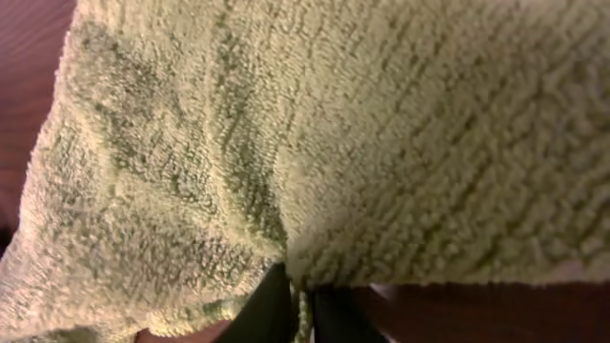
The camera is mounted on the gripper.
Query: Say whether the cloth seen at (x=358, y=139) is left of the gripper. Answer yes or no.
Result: No
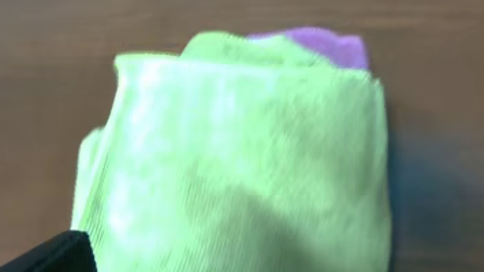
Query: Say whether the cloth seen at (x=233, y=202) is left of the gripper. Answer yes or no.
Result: Yes
